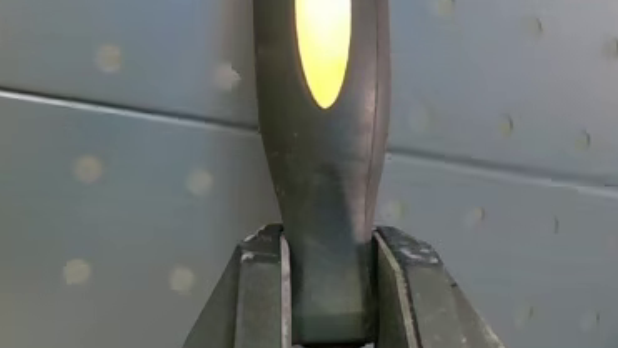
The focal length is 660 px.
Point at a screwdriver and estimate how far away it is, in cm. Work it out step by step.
Location: (322, 82)
Edges: (269, 164), (384, 159)
Apparent span = √((384 − 269)² + (164 − 159)²) = 115 px
Physical span ≈ 2.0 cm
Depth = focal length × physical span / apparent span = 660 × 2.0 / 115 = 11.5 cm
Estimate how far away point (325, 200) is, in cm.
11.4
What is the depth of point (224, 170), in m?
0.151
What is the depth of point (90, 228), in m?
0.147
